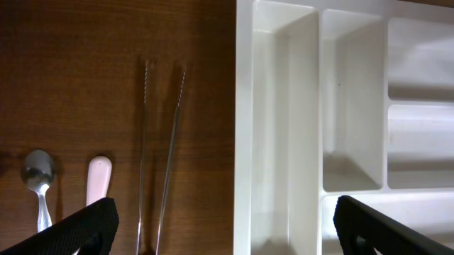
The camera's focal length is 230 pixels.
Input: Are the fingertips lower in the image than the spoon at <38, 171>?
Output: yes
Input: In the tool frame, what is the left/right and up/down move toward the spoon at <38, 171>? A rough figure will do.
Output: left by 19 centimeters, then down by 7 centimeters
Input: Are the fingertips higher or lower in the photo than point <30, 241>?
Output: higher
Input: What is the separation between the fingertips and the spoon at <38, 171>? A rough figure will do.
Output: 23 centimeters
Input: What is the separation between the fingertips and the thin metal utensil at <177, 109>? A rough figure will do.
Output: 18 centimeters
